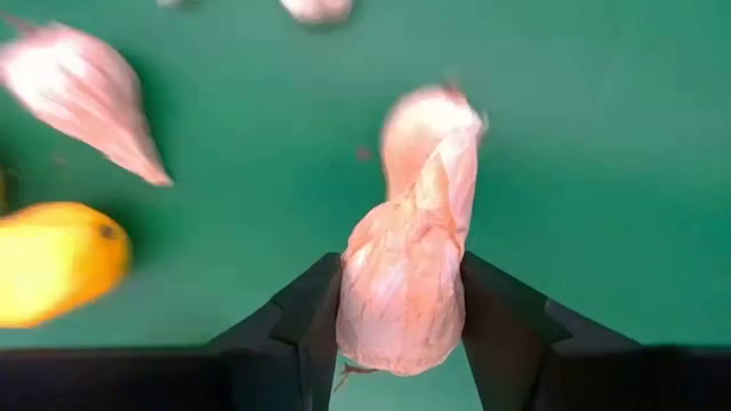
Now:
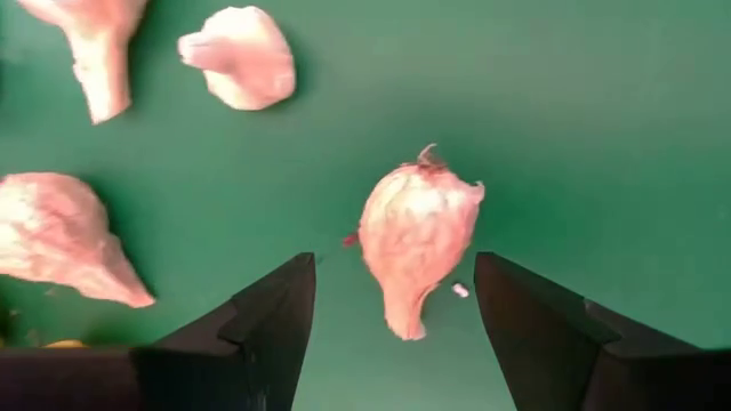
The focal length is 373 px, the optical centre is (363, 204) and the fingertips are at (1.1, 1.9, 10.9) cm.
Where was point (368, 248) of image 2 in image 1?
[388, 152]
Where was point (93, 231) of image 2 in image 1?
[131, 100]
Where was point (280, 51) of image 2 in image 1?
out of view
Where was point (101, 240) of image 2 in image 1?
[135, 111]
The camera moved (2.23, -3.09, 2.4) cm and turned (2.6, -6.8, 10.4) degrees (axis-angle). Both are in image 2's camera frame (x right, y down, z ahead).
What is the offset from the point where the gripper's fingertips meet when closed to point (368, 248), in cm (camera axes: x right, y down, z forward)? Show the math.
Same point in image 1: (388, 152)
Lens distortion: small
Corrected for the turn = (388, 152) rotated by (-2.6, 6.8, -10.4) degrees = (424, 161)
Parallax in y = 161 - 248 = -87 px
Pixels from centre = 161 - 204 = -43 px
Depth = (focal length * move down - pixels from centre * move ahead) / parallax = (373 * (-3.09) - (-43) * 2.4) / (-87) = (-1152.57 - (-103.2)) / (-87) = -1049.37 / (-87) = 12.1 cm
Right of the camera = (x - centre x) * depth / focal length = (368 - 363) * 12.1 / 373 = 0.2 cm
Down from the camera = (y - centre y) * depth / focal length = (248 - 204) * 12.1 / 373 = 1.4 cm
From the fingertips = (right, down, depth) - fingertips = (0.2, 1.4, 12.1) - (1.1, 1.9, 10.9) = (-0.9, -0.5, 1.2) cm
Would the fingertips close on that exact spot? maybe
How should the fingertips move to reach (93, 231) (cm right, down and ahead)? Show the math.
Same point in image 1: (131, 100)
Lens distortion: small
Corrected for the turn = (131, 100) rotated by (-2.6, 6.8, -10.4) degrees = (178, 160)
Parallax in x = 178 - 93 = 85 px
Pixels from centre = 178 - 363 = -185 px
Depth = (focal length * move right - pixels from centre * move ahead) / parallax = (373 * 2.23 - (-185) * 2.4) / 85 = (831.79 - (-444)) / 85 = 1275.79 / 85 = 15.0 cm
Right of the camera ~ -11.0 cm
Down from the camera ~ 1.1 cm
From the fingertips = (right, down, depth) - fingertips = (-11.0, 1.1, 15.0) - (1.1, 1.9, 10.9) = (-12.1, -0.8, 4.1) cm
Would the fingertips close on that exact spot? no
